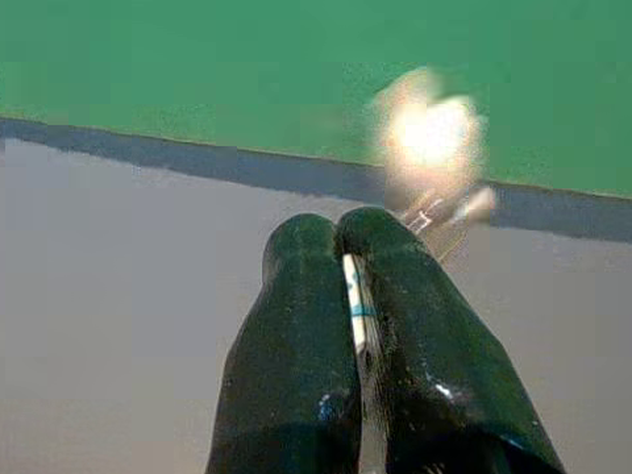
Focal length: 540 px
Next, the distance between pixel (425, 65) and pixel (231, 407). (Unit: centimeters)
18.5
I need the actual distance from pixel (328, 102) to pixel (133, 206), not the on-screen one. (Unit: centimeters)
11.9
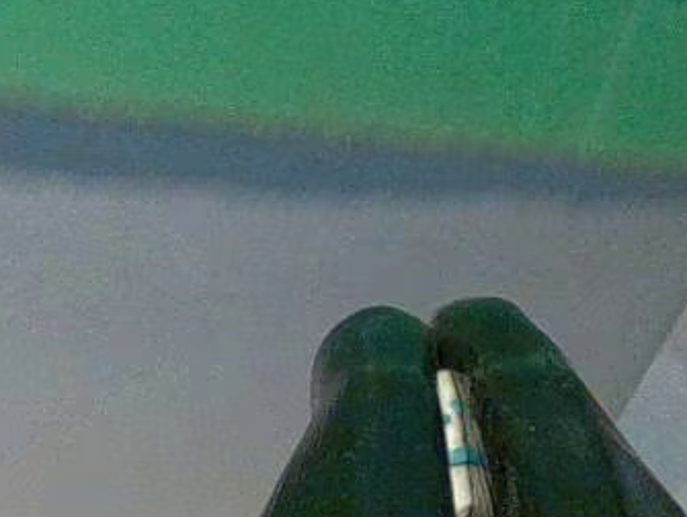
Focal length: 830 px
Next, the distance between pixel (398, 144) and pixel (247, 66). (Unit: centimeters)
4.9
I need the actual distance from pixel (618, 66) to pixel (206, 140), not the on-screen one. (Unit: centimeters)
11.5
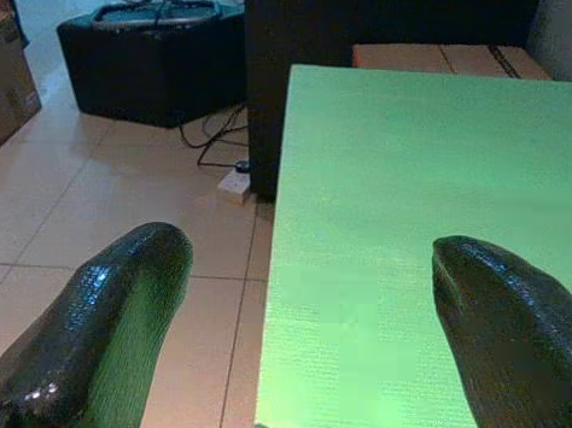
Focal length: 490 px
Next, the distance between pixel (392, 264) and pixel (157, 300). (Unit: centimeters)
26.1
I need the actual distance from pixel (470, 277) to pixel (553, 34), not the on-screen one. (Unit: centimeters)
93.6
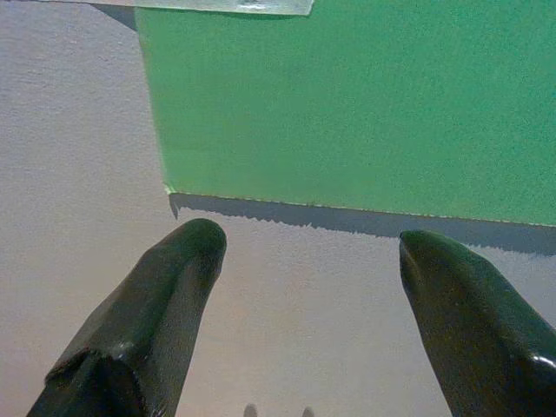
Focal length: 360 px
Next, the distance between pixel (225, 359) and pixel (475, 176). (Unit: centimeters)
27.2
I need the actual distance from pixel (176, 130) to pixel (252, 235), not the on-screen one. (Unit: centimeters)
8.8
